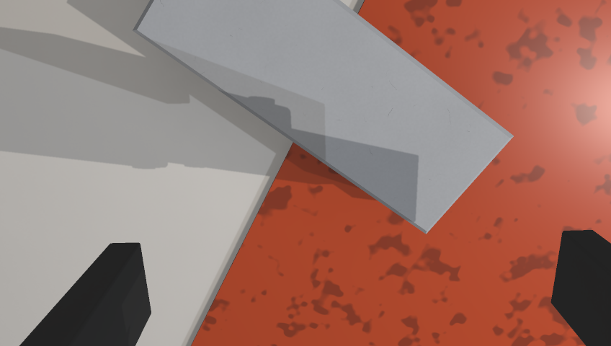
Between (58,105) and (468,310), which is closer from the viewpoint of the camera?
(58,105)

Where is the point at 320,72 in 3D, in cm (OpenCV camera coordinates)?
(0.5, -3.1, 15.1)

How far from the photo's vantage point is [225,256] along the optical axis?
0.206 m

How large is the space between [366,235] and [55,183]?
0.128 meters

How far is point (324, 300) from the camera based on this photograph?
0.692ft

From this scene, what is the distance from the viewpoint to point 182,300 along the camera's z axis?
21.4 cm

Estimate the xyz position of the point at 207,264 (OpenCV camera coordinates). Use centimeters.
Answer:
(-4.2, 3.9, 20.8)

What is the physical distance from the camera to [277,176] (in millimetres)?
192

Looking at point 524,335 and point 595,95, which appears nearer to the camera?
point 595,95

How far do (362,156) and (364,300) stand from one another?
0.080 m

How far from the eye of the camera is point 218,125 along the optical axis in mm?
187

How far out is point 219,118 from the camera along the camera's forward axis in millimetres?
186

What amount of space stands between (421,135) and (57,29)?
0.134 metres

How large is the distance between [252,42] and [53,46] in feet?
0.267

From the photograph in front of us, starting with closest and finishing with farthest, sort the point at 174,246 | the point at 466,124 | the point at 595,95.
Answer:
the point at 466,124
the point at 595,95
the point at 174,246

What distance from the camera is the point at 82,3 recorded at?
17.3cm

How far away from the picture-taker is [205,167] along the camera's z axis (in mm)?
193
